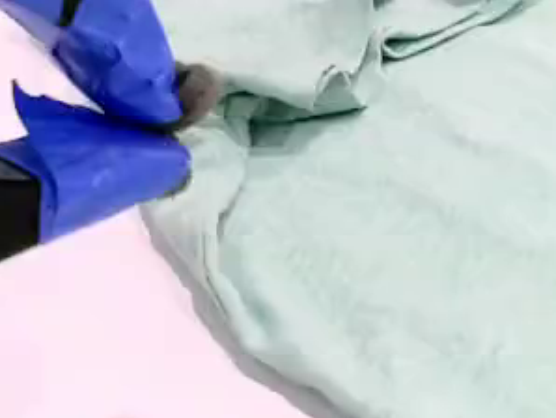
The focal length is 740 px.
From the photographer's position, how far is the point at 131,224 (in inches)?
6.14

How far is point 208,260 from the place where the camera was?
5.46 inches

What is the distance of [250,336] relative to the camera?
0.126m

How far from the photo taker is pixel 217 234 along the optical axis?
147mm

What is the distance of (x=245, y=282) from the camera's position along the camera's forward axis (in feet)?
0.444

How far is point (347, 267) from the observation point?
137mm

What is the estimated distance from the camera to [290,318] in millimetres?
127

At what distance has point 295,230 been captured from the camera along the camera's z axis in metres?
0.147

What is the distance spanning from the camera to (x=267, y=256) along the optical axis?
141mm

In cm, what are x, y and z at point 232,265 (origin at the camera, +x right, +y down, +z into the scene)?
(-0.9, 1.1, 13.9)
